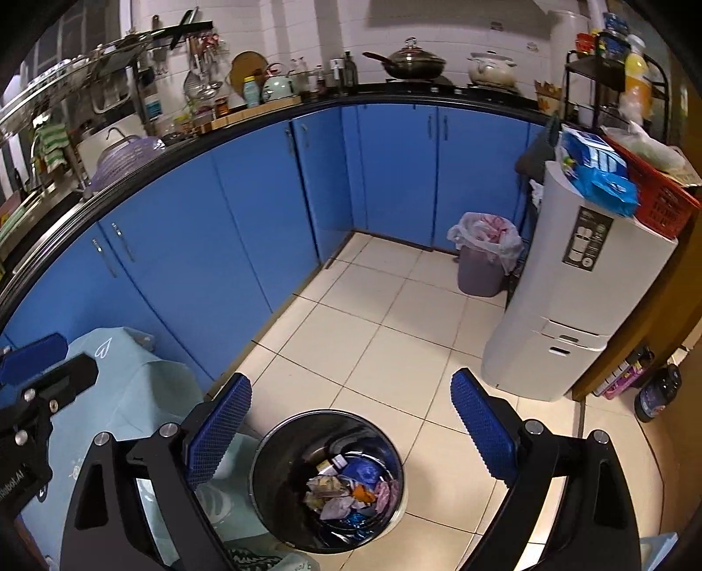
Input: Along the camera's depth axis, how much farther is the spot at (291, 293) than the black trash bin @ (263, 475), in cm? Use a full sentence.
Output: The difference in camera distance, the spot at (291, 293) minus the black trash bin @ (263, 475), is 84.0 cm.
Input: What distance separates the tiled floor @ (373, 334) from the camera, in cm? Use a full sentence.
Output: The estimated depth of the tiled floor @ (373, 334) from the camera is 104.6 cm.
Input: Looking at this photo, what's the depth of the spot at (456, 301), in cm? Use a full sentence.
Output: In camera coordinates, the spot at (456, 301) has a depth of 112.4 cm.
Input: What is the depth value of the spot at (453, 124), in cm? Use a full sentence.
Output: From the viewpoint of this photo, the spot at (453, 124) is 86.3 cm away.
